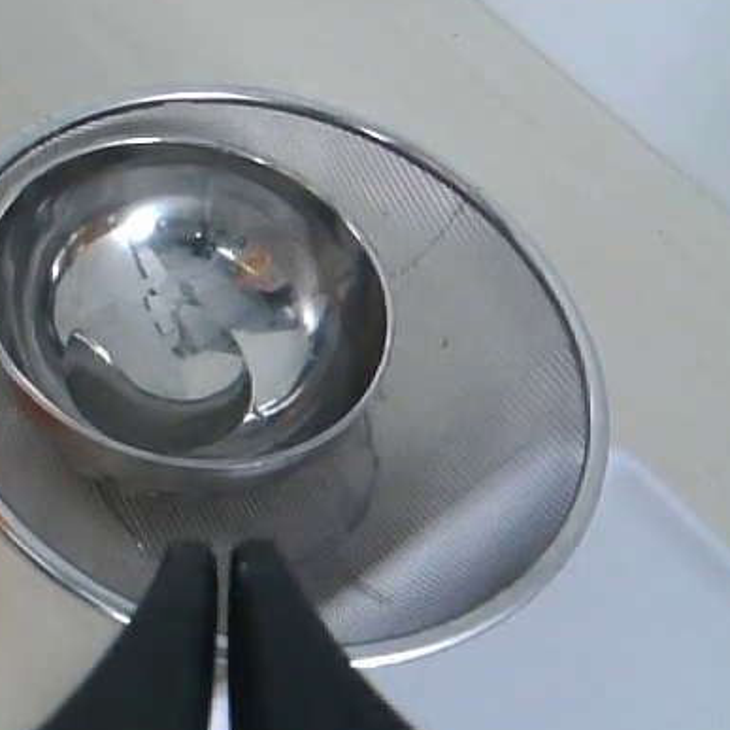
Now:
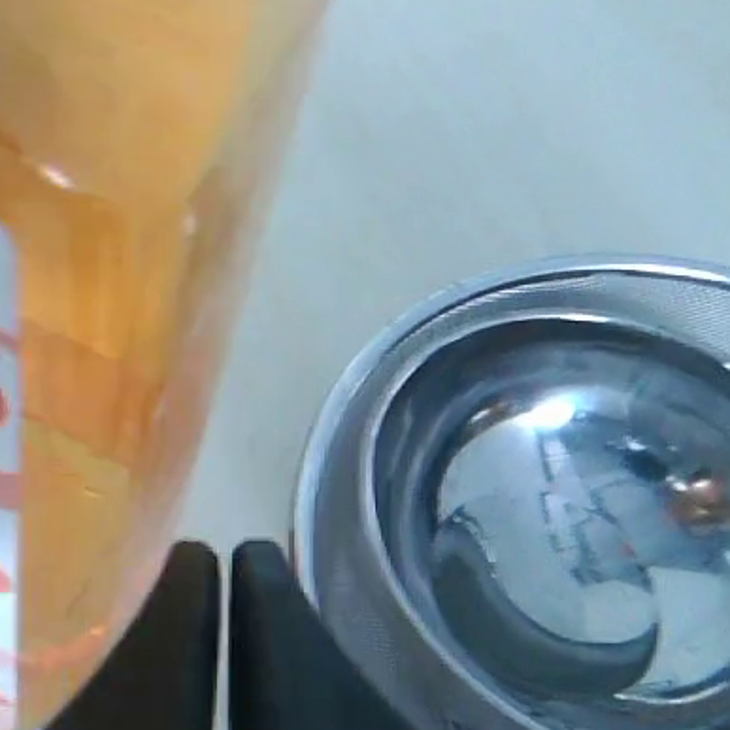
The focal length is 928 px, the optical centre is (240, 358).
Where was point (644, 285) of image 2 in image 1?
[190, 108]
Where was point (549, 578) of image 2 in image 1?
[159, 359]
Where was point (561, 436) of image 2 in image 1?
[149, 243]
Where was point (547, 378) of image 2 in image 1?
[129, 195]
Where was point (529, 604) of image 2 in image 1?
[147, 381]
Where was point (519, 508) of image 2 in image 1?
[127, 309]
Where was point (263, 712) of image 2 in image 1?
on the gripper
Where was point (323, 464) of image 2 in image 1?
out of view
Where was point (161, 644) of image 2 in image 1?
on the gripper
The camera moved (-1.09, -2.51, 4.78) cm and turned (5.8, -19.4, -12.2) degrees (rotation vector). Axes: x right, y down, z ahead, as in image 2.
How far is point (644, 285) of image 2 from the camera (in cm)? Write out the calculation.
In image 1: (190, 108)
Lens distortion: small
With the camera's turn undone = (190, 108) rotated by (-5.8, 19.4, 12.2) degrees = (554, 226)
Shift in x = 554 − 644 = -90 px
Pixels from centre = 554 − 240 = 314 px
Depth = (focal length × move right − pixels from centre × move ahead) / shift = (928 × (-1.09) − 314 × 4.78) / (-90) = (-1011.52 − 1500.92) / (-90) = -2512.44 / (-90) = 27.9 cm
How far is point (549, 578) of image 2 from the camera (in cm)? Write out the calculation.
In image 1: (159, 359)
Lens distortion: small
With the camera's turn undone = (159, 359) rotated by (-5.8, 19.4, 12.2) degrees = (468, 471)
Shift in y = 471 − 578 = -107 px
Pixels from centre = 471 − 358 = 113 px
Depth = (focal length × move down − pixels from centre × move ahead) / shift = (928 × (-2.51) − 113 × 4.78) / (-107) = (-2329.28 − 540.14) / (-107) = -2869.42 / (-107) = 26.8 cm
